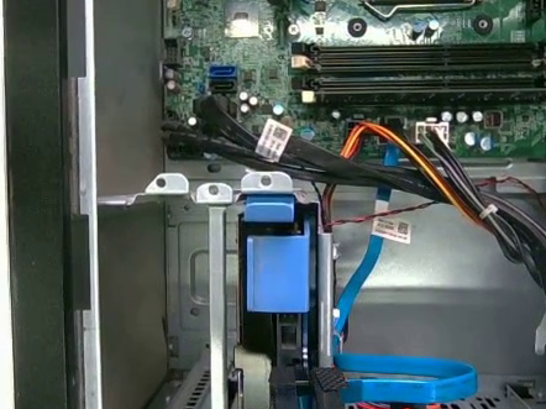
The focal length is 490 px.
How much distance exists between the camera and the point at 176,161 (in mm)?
318

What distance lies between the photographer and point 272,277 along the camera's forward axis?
0.551 ft

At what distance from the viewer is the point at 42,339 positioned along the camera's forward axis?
157 mm

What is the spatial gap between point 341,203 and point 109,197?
178 mm

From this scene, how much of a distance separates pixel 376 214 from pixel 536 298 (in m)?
0.141

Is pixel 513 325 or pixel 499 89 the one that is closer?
pixel 499 89

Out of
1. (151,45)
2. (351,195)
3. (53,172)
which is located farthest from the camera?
(351,195)

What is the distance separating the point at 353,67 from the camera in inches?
11.58

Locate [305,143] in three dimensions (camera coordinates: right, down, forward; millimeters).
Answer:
(16, -30, 239)

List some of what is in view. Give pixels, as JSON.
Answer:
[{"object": "metal drive cage", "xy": [204, 283]}]

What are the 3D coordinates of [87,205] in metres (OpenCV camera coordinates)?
(-0.061, 0.000, 0.161)

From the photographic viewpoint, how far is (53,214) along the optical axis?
155 millimetres

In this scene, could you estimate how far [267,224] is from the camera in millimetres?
169

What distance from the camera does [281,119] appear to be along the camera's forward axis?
11.90 inches

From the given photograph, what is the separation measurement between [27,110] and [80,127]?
1.7 centimetres

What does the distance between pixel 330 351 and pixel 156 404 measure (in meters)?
0.142

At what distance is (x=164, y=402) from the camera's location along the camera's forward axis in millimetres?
281
